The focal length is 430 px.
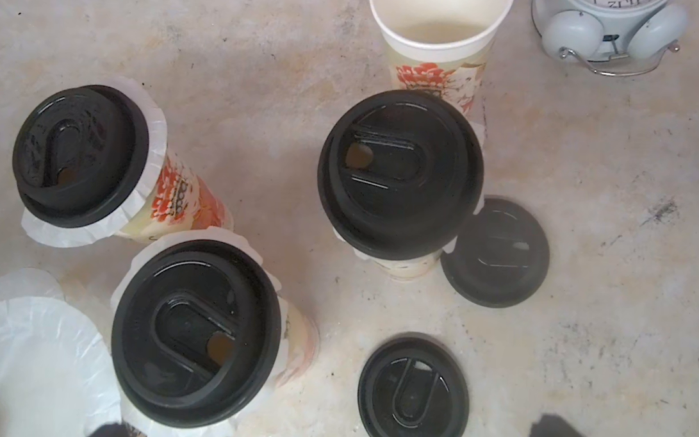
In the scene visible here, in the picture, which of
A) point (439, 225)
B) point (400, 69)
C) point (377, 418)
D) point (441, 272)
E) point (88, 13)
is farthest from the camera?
point (88, 13)

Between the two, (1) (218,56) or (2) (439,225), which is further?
(1) (218,56)

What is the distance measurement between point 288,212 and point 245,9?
25.1 cm

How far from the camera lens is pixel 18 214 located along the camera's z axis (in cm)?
47.1

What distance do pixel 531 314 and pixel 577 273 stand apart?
5.1cm

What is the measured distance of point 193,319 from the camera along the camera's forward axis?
214 millimetres

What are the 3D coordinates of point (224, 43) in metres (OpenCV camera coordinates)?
(-0.149, -0.193, 0.499)

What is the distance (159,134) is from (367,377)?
0.794ft

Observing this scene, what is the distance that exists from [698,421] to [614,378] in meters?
0.059

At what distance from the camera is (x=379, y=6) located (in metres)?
0.290

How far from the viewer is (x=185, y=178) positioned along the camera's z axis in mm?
327

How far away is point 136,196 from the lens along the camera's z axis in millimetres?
262

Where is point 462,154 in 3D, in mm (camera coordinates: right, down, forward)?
(57, -31, 223)

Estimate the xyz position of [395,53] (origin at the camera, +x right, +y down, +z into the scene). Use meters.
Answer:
(0.030, -0.102, 0.286)

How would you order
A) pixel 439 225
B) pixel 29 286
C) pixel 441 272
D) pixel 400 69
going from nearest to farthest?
pixel 439 225 → pixel 400 69 → pixel 441 272 → pixel 29 286

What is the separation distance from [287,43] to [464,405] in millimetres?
387

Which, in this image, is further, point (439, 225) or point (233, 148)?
point (233, 148)

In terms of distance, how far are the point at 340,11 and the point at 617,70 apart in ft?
0.941

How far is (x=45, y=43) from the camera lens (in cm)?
54.3

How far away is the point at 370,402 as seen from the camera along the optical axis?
35.4cm

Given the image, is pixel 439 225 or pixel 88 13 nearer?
pixel 439 225

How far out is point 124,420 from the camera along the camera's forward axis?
222mm

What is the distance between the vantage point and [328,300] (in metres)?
0.399
